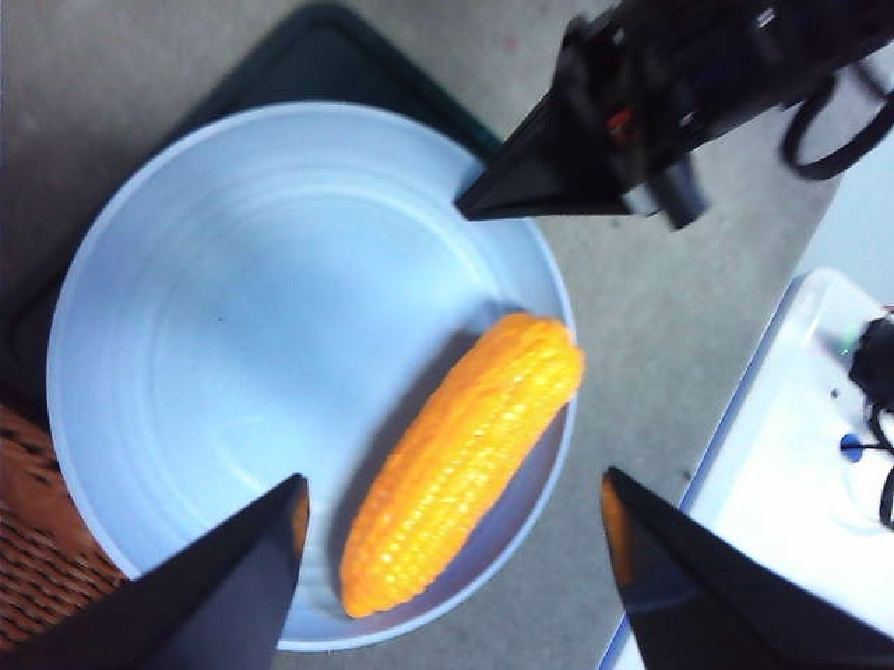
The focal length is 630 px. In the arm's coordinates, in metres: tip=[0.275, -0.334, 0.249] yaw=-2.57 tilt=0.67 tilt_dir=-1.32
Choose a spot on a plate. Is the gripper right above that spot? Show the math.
Plate: at (284, 282)
Going straight down, the gripper lands at: (373, 500)
Gap right in the image ~ -0.042 m
Gap up in the image ~ 0.099 m
Image right, in the arm's axes = (cos(yaw), sin(yaw)) = (cos(-2.57), sin(-2.57)) = (-0.841, -0.541)
Image up, in the arm's axes = (-sin(yaw), cos(yaw)) = (0.541, -0.841)
Move = gap right * image right + gap up * image up = -0.042 * (-0.841, -0.541) + 0.099 * (0.541, -0.841) = (0.089, -0.061) m
New position = tip + move = (0.275, -0.334) + (0.089, -0.061) = (0.364, -0.395) m
Distance to move = sqrt(0.089**2 + (-0.061)**2) = 0.108 m
Lined up (within 0.02 m)? 0.108 >= 0.02, so no
